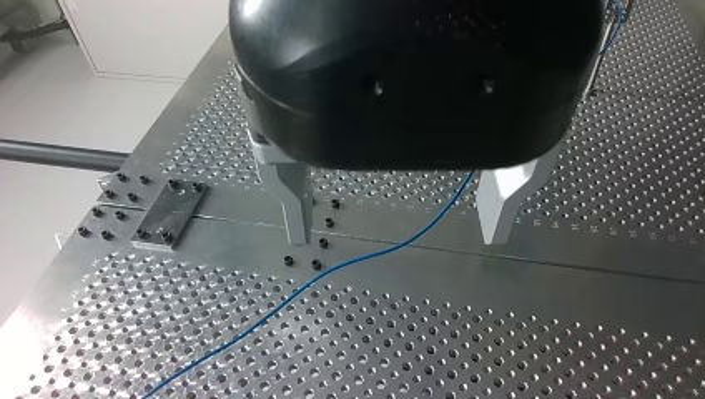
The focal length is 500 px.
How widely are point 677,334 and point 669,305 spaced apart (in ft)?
0.105

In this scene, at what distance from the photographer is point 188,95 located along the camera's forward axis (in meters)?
0.748

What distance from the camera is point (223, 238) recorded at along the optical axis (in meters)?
0.560

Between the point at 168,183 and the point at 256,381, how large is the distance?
0.284 meters

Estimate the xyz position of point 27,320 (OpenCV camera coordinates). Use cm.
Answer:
(-32.5, 10.3, 49.8)

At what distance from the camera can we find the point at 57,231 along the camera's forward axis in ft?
5.144

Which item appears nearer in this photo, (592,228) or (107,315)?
(107,315)

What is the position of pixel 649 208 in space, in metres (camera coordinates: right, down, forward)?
(0.326, -0.007, 0.569)

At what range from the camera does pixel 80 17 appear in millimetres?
1836

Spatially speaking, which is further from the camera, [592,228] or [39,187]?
[39,187]

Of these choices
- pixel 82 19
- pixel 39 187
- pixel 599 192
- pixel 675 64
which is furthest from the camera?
pixel 82 19

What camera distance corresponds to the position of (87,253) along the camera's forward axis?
553 millimetres

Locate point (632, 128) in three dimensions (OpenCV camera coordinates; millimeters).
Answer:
(358, -113, 663)

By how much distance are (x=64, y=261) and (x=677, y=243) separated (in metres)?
0.653

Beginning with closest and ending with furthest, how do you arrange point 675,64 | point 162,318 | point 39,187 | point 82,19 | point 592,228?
point 162,318 < point 592,228 < point 675,64 < point 39,187 < point 82,19

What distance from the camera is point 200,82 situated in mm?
772

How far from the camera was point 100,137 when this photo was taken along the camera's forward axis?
178.9 centimetres

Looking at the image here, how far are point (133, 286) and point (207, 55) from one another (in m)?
0.448

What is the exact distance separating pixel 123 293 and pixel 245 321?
132 mm

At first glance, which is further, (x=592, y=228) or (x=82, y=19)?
(x=82, y=19)

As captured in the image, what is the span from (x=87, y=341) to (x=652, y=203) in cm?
61.2

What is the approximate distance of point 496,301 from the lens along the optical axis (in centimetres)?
49.4

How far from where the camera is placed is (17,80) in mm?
2060
